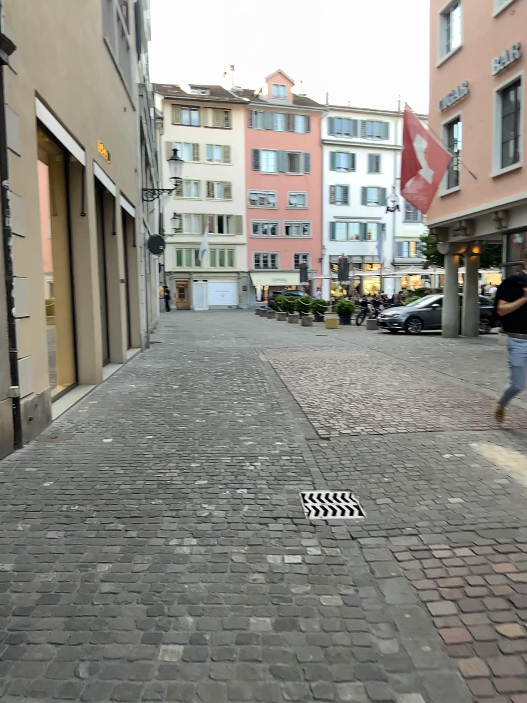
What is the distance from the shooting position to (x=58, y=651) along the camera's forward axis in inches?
86.1

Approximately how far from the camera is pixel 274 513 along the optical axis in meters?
3.62

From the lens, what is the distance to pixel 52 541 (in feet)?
10.3

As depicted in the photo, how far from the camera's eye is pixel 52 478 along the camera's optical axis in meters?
4.21

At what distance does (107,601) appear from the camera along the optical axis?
2.53 meters

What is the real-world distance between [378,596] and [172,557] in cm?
104

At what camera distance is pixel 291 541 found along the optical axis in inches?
127

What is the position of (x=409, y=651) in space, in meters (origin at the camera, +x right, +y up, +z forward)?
(0.56, -1.17, 2.23)

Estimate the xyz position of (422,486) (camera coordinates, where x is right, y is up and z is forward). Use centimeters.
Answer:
(112, -99, 408)

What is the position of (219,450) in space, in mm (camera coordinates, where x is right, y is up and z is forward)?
(-363, -903, 4957)

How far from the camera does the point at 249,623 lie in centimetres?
239

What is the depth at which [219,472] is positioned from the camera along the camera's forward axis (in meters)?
4.39

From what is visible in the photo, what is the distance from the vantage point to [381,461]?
184 inches

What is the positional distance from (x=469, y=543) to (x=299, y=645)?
131 cm

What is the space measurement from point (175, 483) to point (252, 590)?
5.12 feet
